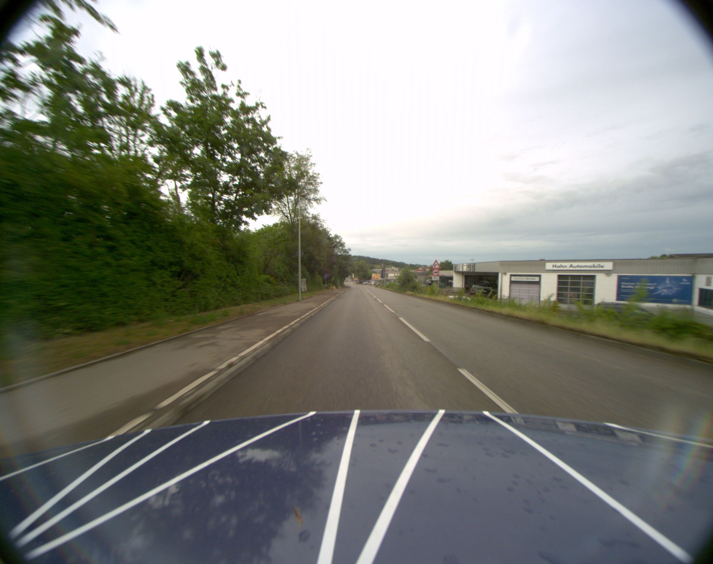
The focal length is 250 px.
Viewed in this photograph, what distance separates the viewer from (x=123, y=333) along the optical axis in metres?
6.87

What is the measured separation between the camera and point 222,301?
39.7 feet

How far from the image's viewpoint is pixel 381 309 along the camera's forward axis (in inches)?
577

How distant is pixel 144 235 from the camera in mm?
7679

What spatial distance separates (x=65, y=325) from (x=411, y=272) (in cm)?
3098

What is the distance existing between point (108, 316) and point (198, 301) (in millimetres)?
3705

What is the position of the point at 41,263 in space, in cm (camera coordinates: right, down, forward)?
(-648, -44, 513)

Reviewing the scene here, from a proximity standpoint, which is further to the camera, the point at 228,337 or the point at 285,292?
the point at 285,292

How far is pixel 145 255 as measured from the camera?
7.63 meters

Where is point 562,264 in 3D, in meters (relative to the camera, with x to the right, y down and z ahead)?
(22.19, -2.24, 27.13)

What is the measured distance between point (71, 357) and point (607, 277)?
37.0 meters

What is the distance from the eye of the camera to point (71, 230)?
18.3 ft

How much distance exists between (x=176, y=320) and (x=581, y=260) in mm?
34923

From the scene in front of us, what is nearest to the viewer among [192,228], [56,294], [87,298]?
[56,294]

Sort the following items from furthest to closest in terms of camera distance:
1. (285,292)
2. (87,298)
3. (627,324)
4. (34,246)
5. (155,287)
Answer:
(285,292) → (155,287) → (627,324) → (87,298) → (34,246)

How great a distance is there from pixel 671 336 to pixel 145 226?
14.1 m

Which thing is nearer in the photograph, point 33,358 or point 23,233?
point 33,358

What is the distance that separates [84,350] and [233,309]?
7.70 m

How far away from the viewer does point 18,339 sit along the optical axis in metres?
4.80

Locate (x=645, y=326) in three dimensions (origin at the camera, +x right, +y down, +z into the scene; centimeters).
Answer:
(726, 106, 633)

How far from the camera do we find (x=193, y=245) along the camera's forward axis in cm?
882

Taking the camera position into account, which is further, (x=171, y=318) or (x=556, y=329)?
(x=171, y=318)

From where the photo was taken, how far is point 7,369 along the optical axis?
13.3 ft
